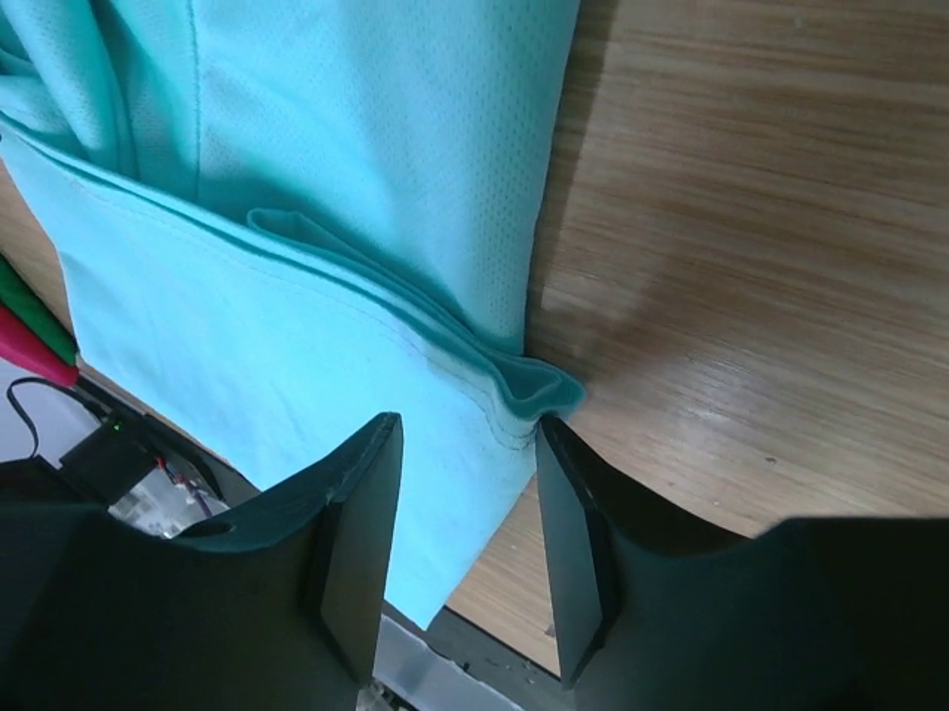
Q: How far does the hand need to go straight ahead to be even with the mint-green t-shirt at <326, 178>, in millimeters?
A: That'd be 40 mm.
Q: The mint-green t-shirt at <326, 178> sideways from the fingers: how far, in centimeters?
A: It's 3.4 cm left.
